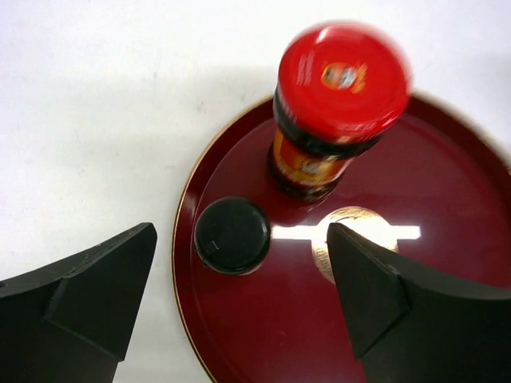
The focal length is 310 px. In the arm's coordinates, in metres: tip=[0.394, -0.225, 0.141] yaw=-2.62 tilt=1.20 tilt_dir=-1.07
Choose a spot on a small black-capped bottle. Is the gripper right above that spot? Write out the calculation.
Small black-capped bottle: at (233, 229)
Spot straight below the gripper: (239, 235)
Offset right in the picture ≈ -0.002 m
Offset up in the picture ≈ 0.004 m
Picture right, in the arm's axes = (cos(yaw), sin(yaw)) = (cos(-2.62), sin(-2.62)) = (-0.867, -0.498)
Picture up, in the arm's axes = (-sin(yaw), cos(yaw)) = (0.498, -0.867)
Move = offset right * picture right + offset up * picture up = -0.002 * (-0.867, -0.498) + 0.004 * (0.498, -0.867) = (0.004, -0.002) m
Target = tip + move = (0.394, -0.225) + (0.004, -0.002) = (0.398, -0.227) m
Distance to move = sqrt(0.004^2 + (-0.002)^2) = 0.004 m
Lined up (within 0.02 m)? 0.004 < 0.02, so yes
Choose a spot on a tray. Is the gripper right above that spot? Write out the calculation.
Tray: at (428, 191)
Spot straight below the gripper: (239, 235)
Offset right in the picture ≈ 0.171 m
Offset up in the picture ≈ 0.059 m
Picture right, in the arm's axes = (cos(yaw), sin(yaw)) = (cos(-2.62), sin(-2.62)) = (-0.867, -0.498)
Picture up, in the arm's axes = (-sin(yaw), cos(yaw)) = (0.498, -0.867)
Move = offset right * picture right + offset up * picture up = 0.171 * (-0.867, -0.498) + 0.059 * (0.498, -0.867) = (-0.119, -0.136) m
Target = tip + move = (0.394, -0.225) + (-0.119, -0.136) = (0.275, -0.361) m
Distance to move = sqrt((-0.119)^2 + (-0.136)^2) = 0.181 m
Lined up (within 0.02 m)? 0.181 >= 0.02, so no
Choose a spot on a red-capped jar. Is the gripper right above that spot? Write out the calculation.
Red-capped jar: at (341, 93)
Spot straight below the gripper: (239, 235)
Offset right in the picture ≈ 0.049 m
Offset up in the picture ≈ 0.064 m
Picture right, in the arm's axes = (cos(yaw), sin(yaw)) = (cos(-2.62), sin(-2.62)) = (-0.867, -0.498)
Picture up, in the arm's axes = (-sin(yaw), cos(yaw)) = (0.498, -0.867)
Move = offset right * picture right + offset up * picture up = 0.049 * (-0.867, -0.498) + 0.064 * (0.498, -0.867) = (-0.011, -0.080) m
Target = tip + move = (0.394, -0.225) + (-0.011, -0.080) = (0.383, -0.305) m
Distance to move = sqrt((-0.011)^2 + (-0.080)^2) = 0.081 m
Lined up (within 0.02 m)? 0.081 >= 0.02, so no
